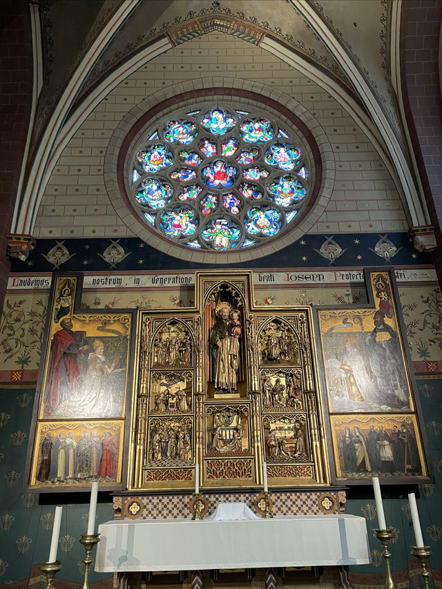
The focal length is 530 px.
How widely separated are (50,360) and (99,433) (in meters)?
1.19

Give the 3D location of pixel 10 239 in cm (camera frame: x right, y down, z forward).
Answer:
(-322, -83, 806)

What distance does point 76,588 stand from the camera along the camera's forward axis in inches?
246

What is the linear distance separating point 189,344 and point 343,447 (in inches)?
94.5

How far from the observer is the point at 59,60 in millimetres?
8977

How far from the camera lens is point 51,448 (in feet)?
21.5

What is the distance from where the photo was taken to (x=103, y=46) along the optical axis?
29.6 feet

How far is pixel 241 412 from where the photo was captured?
22.3ft

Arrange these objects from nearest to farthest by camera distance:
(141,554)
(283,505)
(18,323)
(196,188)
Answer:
(141,554) < (283,505) < (18,323) < (196,188)

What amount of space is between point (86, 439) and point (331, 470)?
3.07 m

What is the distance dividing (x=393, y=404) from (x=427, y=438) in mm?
588

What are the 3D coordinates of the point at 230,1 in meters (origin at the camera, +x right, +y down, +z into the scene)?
(0.18, -5.54, 10.00)

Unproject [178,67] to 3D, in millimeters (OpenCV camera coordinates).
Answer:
(-814, -4353, 10125)

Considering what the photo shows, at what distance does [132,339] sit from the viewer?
7.16 meters

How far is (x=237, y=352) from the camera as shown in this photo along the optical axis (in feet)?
23.5

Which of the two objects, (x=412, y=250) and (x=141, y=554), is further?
(x=412, y=250)

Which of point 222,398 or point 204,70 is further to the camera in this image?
point 204,70

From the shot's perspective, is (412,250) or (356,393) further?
(412,250)

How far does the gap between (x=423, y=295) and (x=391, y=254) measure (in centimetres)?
82

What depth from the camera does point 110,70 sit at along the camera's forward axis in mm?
9648

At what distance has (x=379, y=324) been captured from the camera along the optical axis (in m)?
7.33

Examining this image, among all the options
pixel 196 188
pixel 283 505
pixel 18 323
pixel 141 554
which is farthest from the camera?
pixel 196 188

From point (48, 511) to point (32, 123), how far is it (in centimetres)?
611
